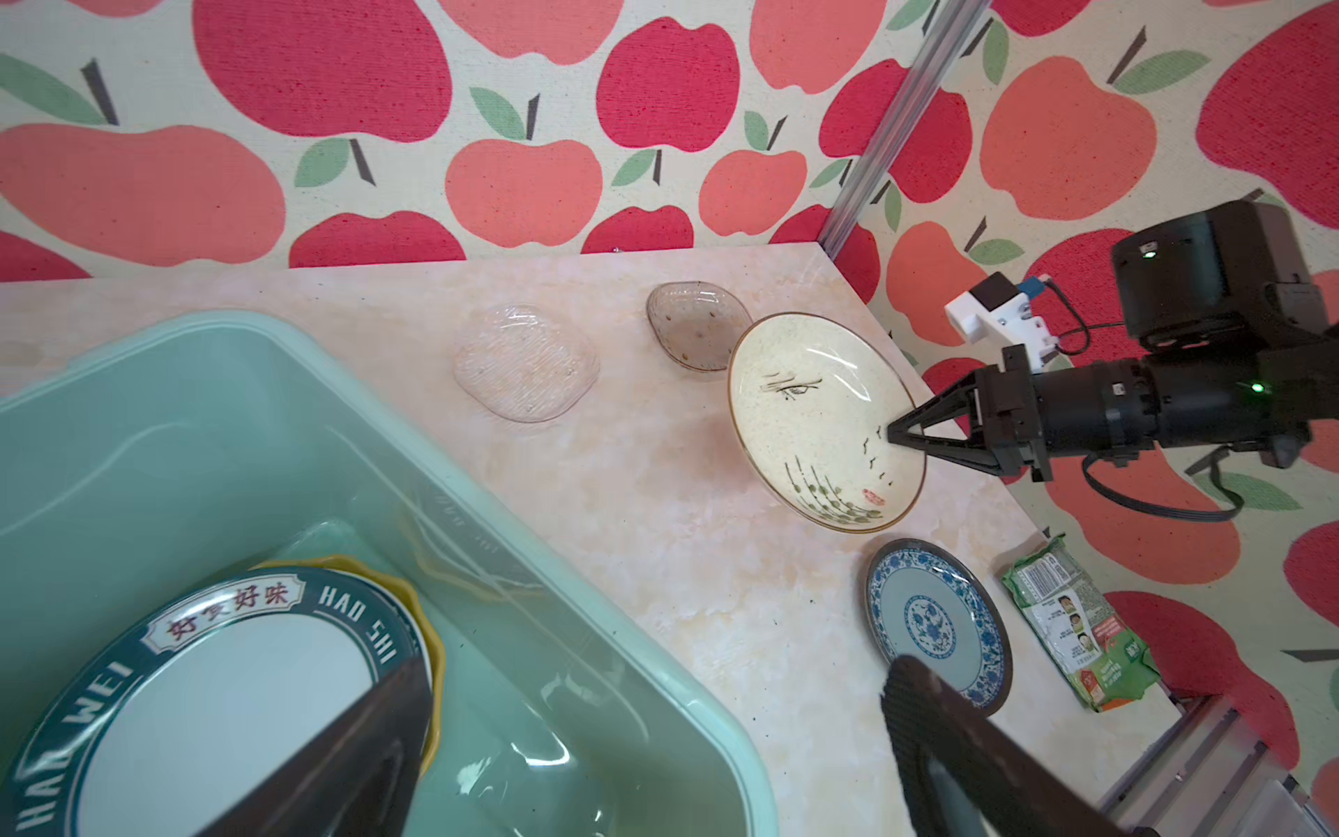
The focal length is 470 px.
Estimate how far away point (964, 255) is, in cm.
66.1
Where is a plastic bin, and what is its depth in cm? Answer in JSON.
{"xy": [206, 451], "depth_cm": 26.7}
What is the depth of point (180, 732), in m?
0.263
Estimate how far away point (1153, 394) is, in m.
0.281
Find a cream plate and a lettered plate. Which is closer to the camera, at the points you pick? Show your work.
Cream plate: pixel (820, 393), depth ≈ 40.3 cm
Lettered plate: pixel (220, 684), depth ≈ 27.9 cm
Compare the depths: 27.9 < 40.3
Closer: lettered plate
